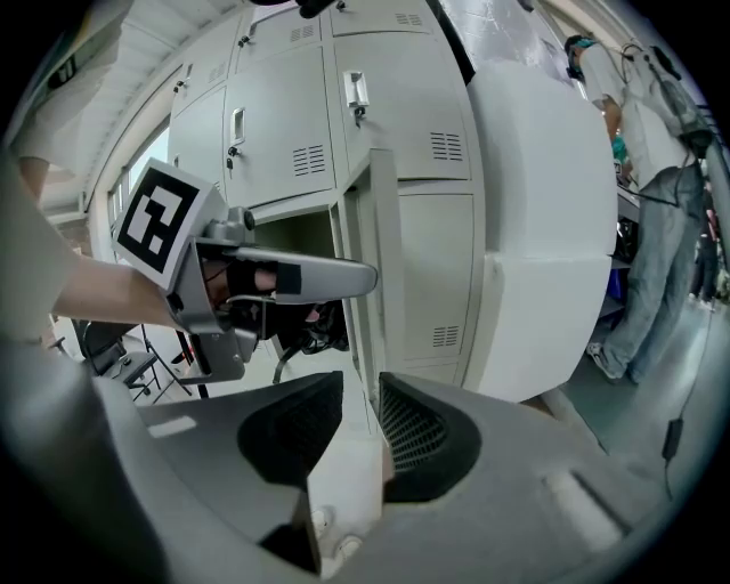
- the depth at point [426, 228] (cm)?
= 33.8
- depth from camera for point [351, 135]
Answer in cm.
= 27.7
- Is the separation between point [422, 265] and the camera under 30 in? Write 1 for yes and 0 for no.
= 1
